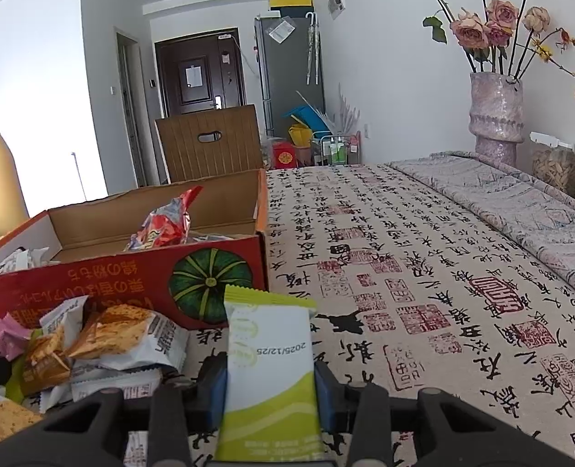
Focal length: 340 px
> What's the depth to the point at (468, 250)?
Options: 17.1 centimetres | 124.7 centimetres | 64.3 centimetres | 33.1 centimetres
33.1 centimetres
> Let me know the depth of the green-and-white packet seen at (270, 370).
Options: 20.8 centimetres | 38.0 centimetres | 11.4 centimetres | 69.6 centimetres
11.4 centimetres
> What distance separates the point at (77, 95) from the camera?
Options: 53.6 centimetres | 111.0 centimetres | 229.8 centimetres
229.8 centimetres
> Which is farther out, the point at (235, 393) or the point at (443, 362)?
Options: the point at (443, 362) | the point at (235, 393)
the point at (443, 362)
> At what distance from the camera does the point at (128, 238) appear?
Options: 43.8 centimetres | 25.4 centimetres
43.8 centimetres
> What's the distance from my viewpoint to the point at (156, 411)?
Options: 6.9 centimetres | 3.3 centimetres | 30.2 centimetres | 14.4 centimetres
6.9 centimetres
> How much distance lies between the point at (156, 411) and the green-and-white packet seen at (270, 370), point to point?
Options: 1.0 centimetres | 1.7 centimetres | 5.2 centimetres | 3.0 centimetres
5.2 centimetres
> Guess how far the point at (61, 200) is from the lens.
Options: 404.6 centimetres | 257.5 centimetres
257.5 centimetres
